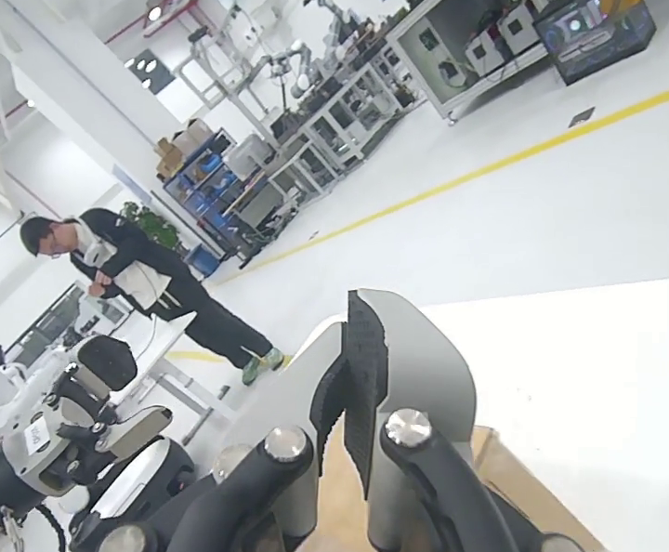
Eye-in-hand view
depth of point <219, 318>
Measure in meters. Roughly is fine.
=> 2.59 meters
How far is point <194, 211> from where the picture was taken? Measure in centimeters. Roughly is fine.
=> 585 centimeters
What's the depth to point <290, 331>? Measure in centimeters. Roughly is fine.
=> 298 centimeters
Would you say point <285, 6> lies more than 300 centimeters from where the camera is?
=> yes
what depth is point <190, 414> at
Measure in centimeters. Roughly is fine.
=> 310 centimeters
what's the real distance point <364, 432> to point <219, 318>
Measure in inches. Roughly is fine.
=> 102 inches
